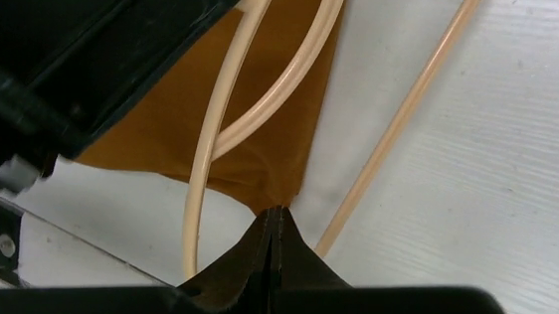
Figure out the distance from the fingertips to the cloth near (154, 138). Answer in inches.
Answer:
around 8.3 in
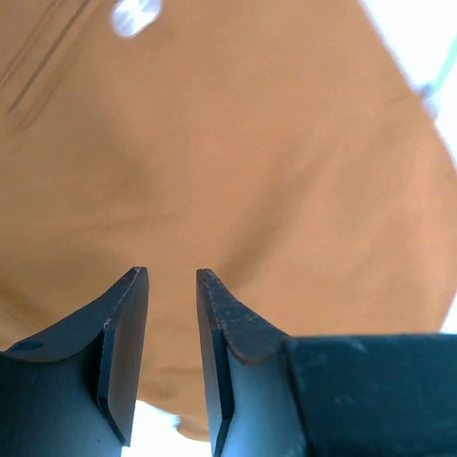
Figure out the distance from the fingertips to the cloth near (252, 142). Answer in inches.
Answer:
around 4.7 in
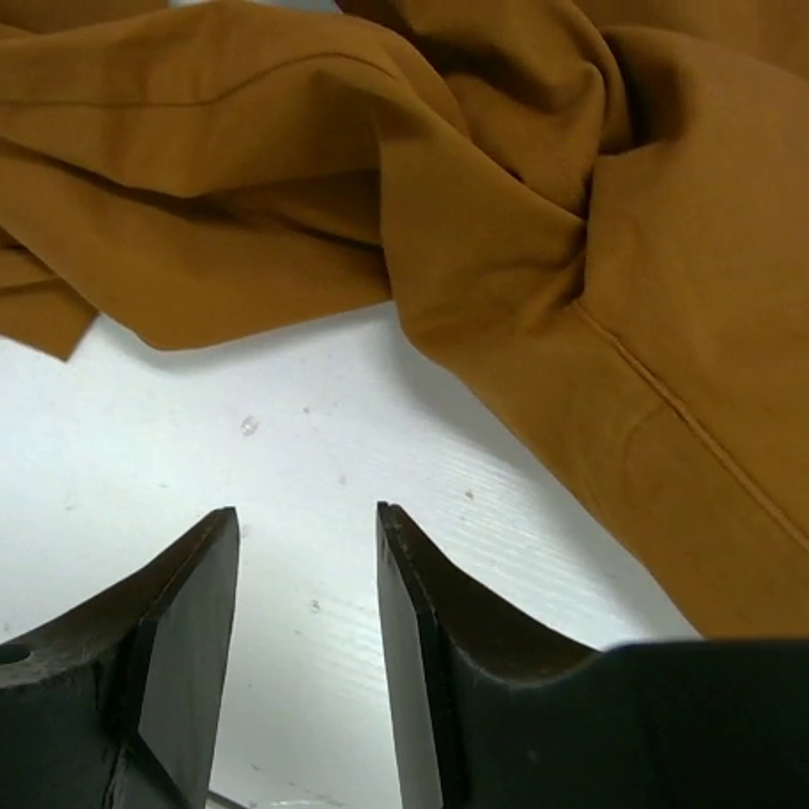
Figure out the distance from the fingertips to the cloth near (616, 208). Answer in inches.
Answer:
around 5.2 in
